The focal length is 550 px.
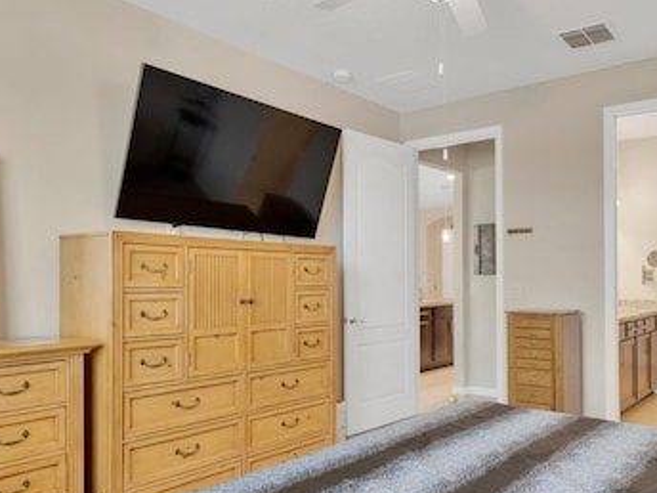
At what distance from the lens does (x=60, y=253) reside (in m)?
2.99

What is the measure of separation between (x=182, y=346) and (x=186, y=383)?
18 centimetres

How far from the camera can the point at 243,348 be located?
10.3ft

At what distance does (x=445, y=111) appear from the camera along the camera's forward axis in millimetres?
4752

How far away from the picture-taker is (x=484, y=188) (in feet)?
18.9

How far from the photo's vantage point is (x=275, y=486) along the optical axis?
1.52m

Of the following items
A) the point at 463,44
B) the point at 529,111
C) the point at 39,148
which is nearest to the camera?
the point at 39,148

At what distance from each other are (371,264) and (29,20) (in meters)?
2.49

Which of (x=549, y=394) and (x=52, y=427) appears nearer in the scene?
(x=52, y=427)

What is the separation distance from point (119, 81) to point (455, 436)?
8.58ft

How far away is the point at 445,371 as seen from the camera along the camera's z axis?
23.2ft

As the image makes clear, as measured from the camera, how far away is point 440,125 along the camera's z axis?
4773 mm

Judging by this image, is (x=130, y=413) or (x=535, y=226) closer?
(x=130, y=413)

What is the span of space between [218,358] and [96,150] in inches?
49.9

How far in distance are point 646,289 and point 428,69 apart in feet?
11.5

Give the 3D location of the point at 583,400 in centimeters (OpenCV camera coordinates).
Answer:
(193, 116, 381)

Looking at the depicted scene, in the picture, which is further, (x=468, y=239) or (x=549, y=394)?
(x=468, y=239)

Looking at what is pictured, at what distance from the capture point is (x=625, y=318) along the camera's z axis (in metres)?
4.10

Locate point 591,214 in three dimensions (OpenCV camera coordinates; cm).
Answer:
(196, -24, 381)

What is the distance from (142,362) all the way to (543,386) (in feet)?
8.70

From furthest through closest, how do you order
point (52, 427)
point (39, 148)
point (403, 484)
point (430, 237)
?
1. point (430, 237)
2. point (39, 148)
3. point (52, 427)
4. point (403, 484)

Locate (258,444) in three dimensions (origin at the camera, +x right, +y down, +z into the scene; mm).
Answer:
(-374, 1127, 3163)

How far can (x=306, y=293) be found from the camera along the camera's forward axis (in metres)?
3.51
